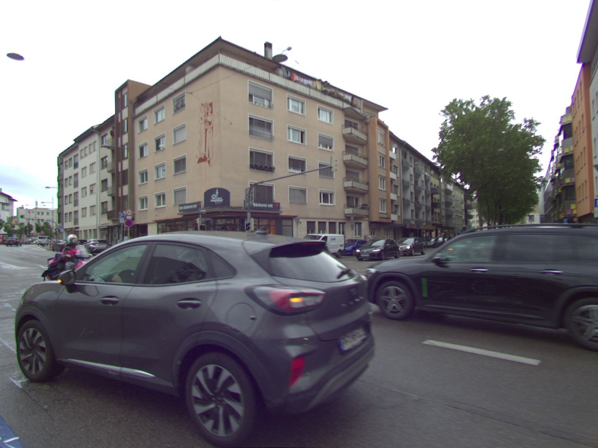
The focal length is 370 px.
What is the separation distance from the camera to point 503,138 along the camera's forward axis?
146ft

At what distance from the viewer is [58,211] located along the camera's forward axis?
213 feet

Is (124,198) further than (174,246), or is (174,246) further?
(124,198)

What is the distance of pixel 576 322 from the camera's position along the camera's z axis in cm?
520

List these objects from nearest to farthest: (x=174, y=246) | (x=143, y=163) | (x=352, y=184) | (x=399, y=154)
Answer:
(x=174, y=246), (x=143, y=163), (x=352, y=184), (x=399, y=154)

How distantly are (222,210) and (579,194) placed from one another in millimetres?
34600

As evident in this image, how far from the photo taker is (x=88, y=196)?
51.7 m

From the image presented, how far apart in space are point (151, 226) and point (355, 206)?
22.7 meters

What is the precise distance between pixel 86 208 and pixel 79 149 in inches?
346

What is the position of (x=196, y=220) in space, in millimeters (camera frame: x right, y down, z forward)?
(-8688, -259, 31013)

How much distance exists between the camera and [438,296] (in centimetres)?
633

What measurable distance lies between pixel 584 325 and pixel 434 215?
75.5m

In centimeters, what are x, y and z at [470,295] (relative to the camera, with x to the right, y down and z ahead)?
(266, 109, 599)

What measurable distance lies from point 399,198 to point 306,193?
77.1 feet

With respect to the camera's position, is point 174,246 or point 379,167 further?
point 379,167

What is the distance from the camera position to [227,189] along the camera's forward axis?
29.5 m

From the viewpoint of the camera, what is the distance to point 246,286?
9.10ft

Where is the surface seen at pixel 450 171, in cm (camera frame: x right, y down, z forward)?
(1792, -613, 4553)

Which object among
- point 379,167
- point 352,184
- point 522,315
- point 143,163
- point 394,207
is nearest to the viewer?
point 522,315

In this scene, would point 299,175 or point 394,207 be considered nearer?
point 299,175

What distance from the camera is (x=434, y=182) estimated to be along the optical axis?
78.9 metres

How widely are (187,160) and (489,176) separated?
37.4 meters

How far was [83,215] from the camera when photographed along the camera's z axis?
175 ft
